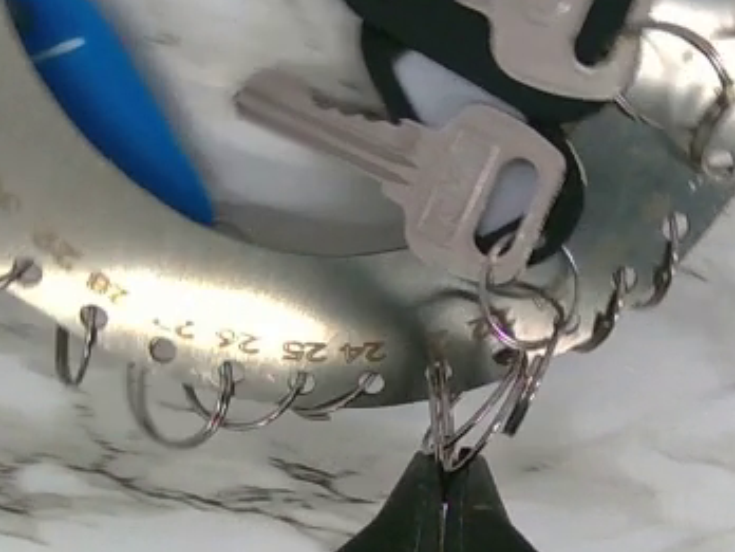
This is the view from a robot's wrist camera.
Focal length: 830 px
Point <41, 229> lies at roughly 14.4 cm from the camera.
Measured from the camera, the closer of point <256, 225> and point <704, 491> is point <256, 225>.
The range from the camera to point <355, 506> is 18.4 cm.
